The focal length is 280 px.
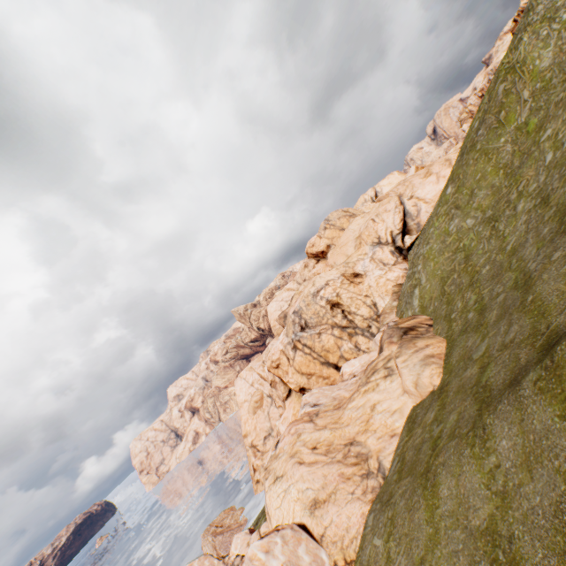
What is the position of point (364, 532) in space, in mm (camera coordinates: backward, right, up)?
(-14398, 4162, -12711)

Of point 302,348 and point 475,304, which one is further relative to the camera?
point 302,348

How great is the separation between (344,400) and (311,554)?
40.9 feet

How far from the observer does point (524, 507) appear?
23.1 ft

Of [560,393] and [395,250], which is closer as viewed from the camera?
[560,393]

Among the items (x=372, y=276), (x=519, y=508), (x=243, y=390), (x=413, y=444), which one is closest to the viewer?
(x=519, y=508)

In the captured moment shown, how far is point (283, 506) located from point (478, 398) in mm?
14477

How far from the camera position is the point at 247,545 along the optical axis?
33.2m

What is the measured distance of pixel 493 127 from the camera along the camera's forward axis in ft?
88.9

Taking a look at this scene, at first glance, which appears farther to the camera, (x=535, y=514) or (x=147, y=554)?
(x=147, y=554)

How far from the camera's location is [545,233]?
15094mm

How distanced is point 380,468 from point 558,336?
12367 mm

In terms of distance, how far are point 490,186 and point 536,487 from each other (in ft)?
85.9

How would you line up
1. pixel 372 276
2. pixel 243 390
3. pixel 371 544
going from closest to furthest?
1. pixel 371 544
2. pixel 372 276
3. pixel 243 390

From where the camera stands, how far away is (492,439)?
29.5 feet

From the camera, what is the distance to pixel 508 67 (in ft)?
89.0

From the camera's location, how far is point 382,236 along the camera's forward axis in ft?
148

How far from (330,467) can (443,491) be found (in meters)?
9.69

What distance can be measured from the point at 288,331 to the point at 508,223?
33648 mm

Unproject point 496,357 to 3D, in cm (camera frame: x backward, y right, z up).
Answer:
(-1223, 923, -323)

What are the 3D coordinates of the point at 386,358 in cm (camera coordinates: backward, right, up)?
(-2434, 894, -650)

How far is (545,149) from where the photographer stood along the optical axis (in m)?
19.9

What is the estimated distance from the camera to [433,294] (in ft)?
89.3
